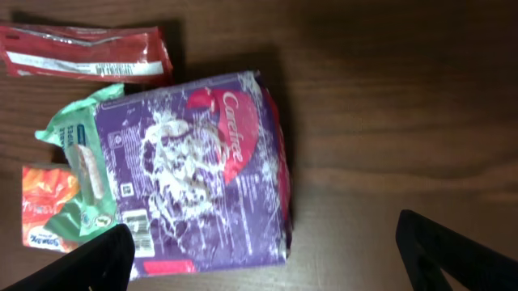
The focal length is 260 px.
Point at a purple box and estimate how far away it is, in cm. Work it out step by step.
Location: (191, 134)
Edge pixels: (180, 85), (218, 269)
Apparent size = sqrt((218 - 180)^2 + (269 - 85)^2) = 188 px
Physical size: about 11.8 cm
Distance = focal length * physical size / apparent size = 260 * 11.8 / 188 = 16.3 cm
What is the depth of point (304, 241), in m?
0.209
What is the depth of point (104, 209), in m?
0.193
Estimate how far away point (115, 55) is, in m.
0.200
